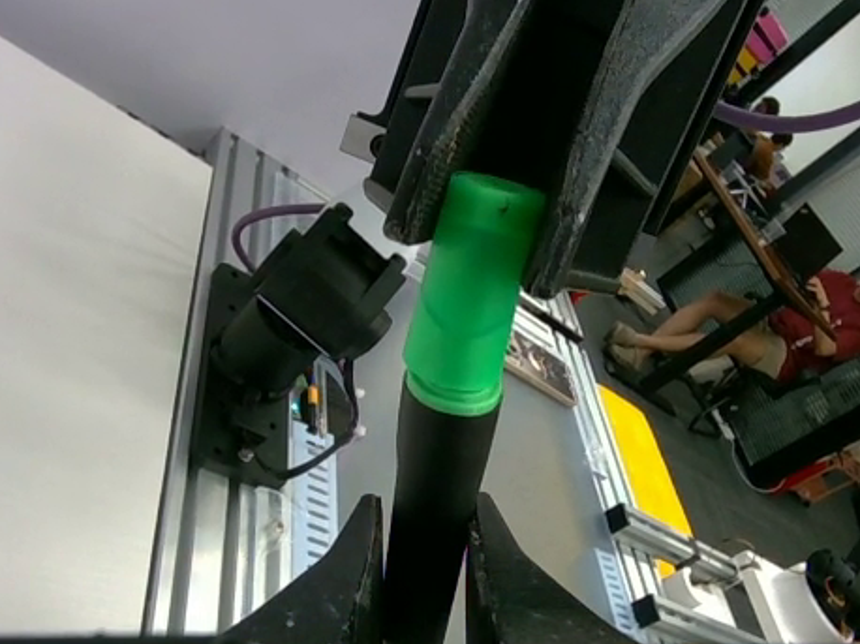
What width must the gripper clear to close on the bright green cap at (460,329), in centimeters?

approximately 1.3 cm

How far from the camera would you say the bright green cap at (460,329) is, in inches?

approximately 4.0 in

